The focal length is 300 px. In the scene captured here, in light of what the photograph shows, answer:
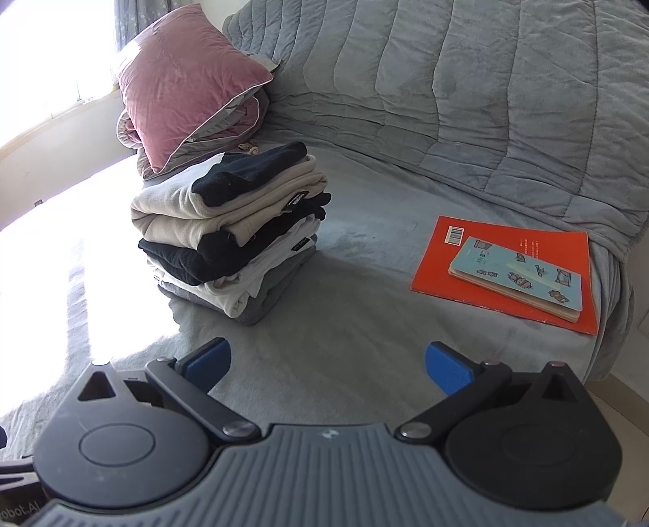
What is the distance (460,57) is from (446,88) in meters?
0.065

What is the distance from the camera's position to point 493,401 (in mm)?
66

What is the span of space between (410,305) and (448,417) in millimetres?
248

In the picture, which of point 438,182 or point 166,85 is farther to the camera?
point 166,85

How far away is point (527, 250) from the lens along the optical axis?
0.331 m

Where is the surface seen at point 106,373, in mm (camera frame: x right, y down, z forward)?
(-66, 31, 69)

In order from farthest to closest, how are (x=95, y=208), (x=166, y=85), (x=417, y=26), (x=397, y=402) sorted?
(x=95, y=208) → (x=166, y=85) → (x=417, y=26) → (x=397, y=402)

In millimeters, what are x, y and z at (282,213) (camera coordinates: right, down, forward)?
(-41, -51, 270)

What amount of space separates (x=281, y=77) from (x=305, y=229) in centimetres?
75.0

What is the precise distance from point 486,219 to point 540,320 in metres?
0.193

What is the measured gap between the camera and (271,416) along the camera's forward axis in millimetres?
216

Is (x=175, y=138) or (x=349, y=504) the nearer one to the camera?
(x=349, y=504)

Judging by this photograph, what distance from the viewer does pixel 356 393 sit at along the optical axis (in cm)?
22.7

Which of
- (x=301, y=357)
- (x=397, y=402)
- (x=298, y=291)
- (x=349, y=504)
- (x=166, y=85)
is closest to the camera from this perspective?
(x=349, y=504)

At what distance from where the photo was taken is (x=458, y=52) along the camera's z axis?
0.375 metres

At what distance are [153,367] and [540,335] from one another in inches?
12.40

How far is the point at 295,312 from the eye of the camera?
31.0 cm

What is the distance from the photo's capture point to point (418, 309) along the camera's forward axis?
29.3cm

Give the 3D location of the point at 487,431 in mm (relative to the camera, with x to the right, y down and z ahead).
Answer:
(34, 35, 51)

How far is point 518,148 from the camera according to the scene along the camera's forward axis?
1.218 feet

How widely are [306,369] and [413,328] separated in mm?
107

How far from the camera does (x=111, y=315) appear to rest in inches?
12.81
